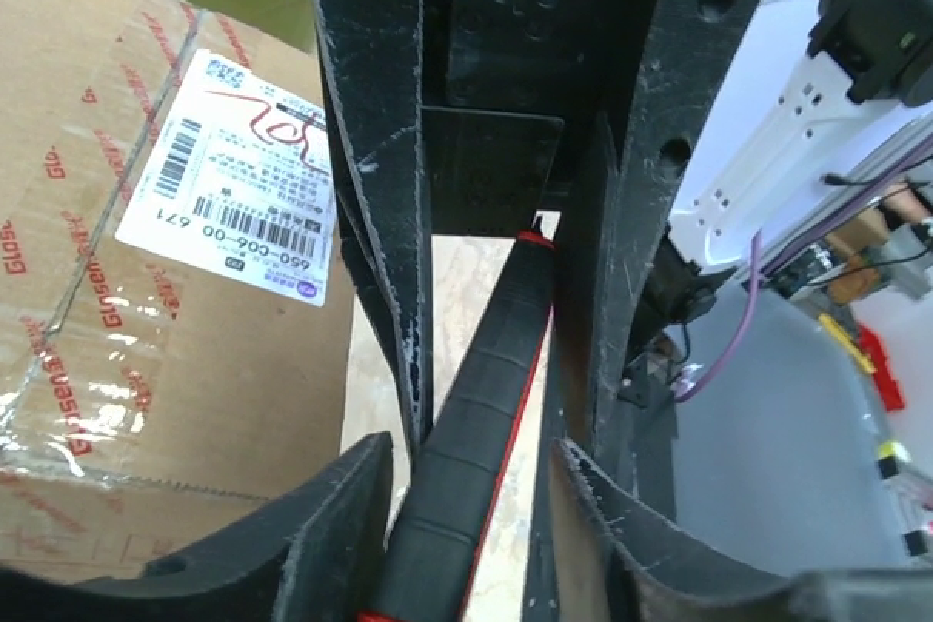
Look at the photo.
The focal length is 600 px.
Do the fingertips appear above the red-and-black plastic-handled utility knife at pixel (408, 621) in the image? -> yes
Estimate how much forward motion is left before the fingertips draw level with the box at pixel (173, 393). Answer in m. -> 0.033
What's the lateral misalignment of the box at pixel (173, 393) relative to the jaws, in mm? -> 94 to the left
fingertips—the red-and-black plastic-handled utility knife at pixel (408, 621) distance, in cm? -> 5.6
